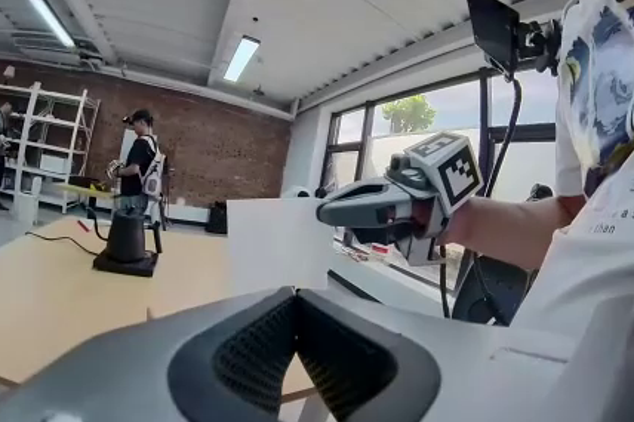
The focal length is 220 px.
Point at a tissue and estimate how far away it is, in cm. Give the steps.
Position in the image: (277, 243)
Endpoints: (228, 247), (332, 240)
Size in pixels = sqrt((332 - 228)^2 + (247 - 240)^2) = 104 px
Actual size: about 12.1 cm
Depth = focal length * actual size / size in pixels = 220 * 12.1 / 104 = 25.6 cm
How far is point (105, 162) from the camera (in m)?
3.277
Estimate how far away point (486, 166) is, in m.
1.612
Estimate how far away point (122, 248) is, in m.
0.591
